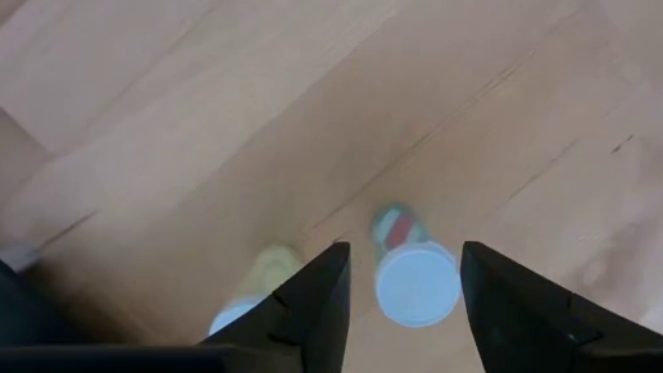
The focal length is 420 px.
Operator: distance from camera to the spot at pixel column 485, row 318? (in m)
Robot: 0.080 m from the camera.
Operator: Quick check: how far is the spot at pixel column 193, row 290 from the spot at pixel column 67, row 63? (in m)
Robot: Best guess: 0.108 m.
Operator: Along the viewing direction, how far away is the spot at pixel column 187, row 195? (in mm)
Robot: Somewhere near 186 mm.
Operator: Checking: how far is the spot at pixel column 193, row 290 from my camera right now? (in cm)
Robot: It's about 19.6 cm away.
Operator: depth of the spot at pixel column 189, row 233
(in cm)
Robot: Looks like 19.0 cm.
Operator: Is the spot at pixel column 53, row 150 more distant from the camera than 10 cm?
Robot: Yes.
